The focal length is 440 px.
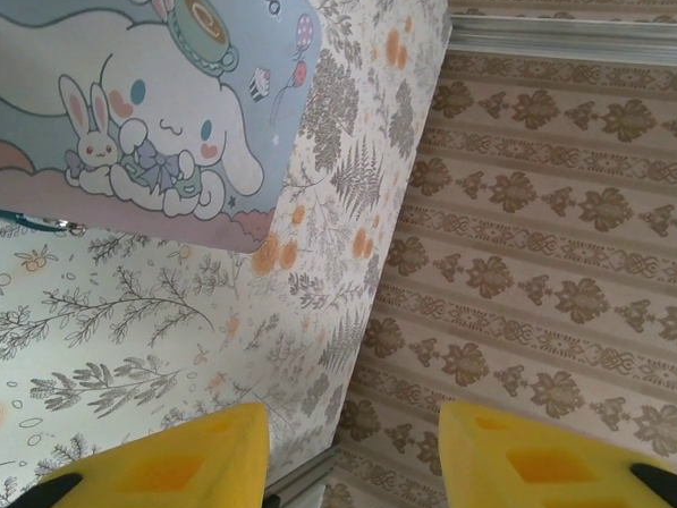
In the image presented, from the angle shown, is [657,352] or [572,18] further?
[572,18]

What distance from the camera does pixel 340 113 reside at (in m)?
0.442

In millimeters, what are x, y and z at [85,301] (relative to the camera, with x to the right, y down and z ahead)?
(-133, 25, 233)

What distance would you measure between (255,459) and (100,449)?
23.8 centimetres

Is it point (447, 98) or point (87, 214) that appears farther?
point (447, 98)

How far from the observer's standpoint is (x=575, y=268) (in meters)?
0.647

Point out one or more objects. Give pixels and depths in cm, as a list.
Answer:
- tin [138,100]: 14.6 cm

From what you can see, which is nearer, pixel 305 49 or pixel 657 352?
pixel 305 49

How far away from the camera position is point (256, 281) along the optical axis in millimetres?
379

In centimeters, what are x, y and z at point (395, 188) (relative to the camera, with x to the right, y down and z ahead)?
(8.4, -9.6, 65.5)

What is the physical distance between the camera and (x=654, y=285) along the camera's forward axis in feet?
1.995

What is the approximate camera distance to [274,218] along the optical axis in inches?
14.99

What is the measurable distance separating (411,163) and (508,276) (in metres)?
0.232

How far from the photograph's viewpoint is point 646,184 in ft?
2.076

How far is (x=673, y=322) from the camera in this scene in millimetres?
593

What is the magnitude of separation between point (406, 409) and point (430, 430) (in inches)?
1.84

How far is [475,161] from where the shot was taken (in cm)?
72.7

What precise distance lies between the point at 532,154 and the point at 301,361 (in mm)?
490
